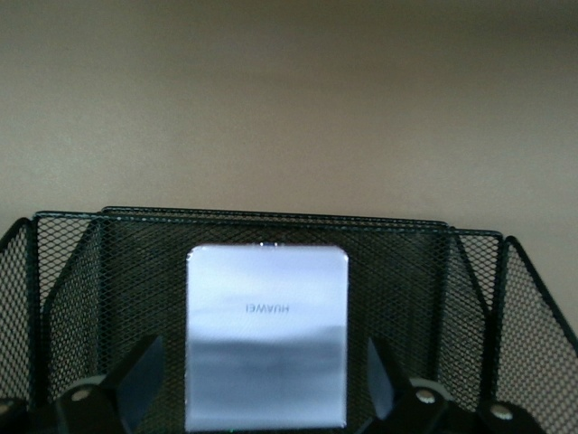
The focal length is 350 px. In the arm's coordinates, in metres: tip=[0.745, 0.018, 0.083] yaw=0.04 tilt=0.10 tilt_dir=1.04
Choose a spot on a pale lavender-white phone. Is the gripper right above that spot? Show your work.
Pale lavender-white phone: at (267, 336)
Spot straight below the gripper: (268, 345)
Offset right in the picture ≈ -0.001 m
Offset up in the picture ≈ 0.009 m
Picture right, in the arm's axes = (cos(yaw), sin(yaw)) = (cos(0.04), sin(0.04)) = (0.999, 0.040)
Picture up, in the arm's axes = (-sin(yaw), cos(yaw)) = (-0.040, 0.999)
Move = offset right × picture right + offset up × picture up = -0.001 × (0.999, 0.040) + 0.009 × (-0.040, 0.999) = (-0.001, 0.009) m
Goal = tip + move = (0.745, 0.018) + (-0.001, 0.009) = (0.744, 0.027) m
Distance to move = √((-0.001)² + 0.009²) = 0.009 m
Lined up (within 0.02 m)? 0.009 < 0.02, so yes
